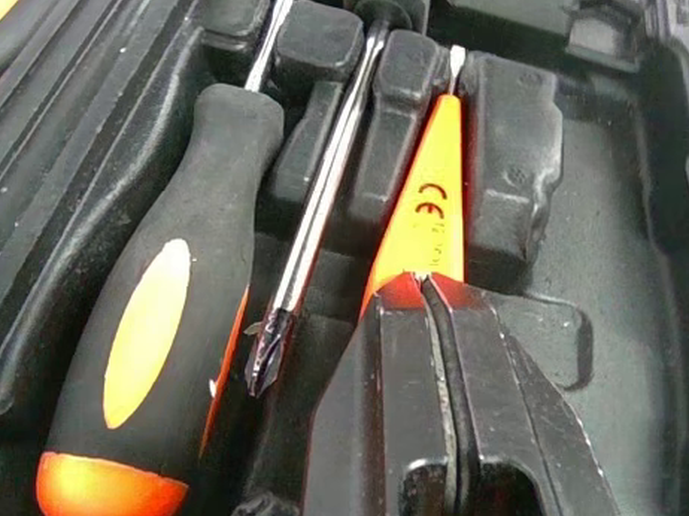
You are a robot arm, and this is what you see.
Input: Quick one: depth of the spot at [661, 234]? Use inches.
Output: 5.2 in
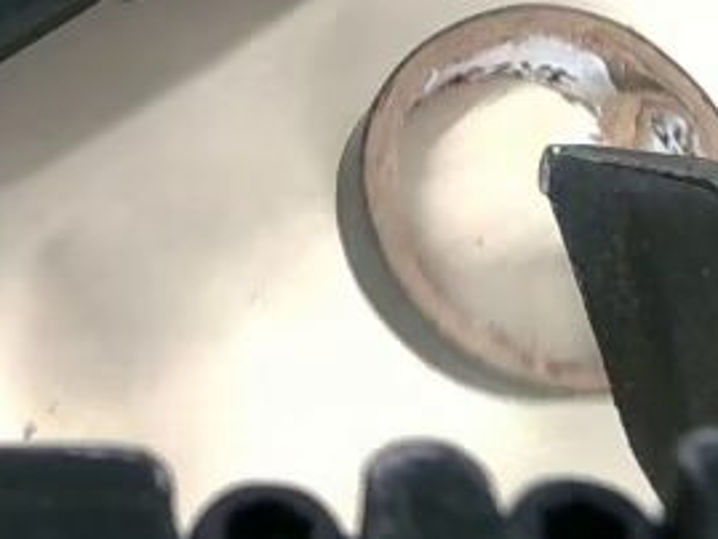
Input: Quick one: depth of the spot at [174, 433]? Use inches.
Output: 5.4 in
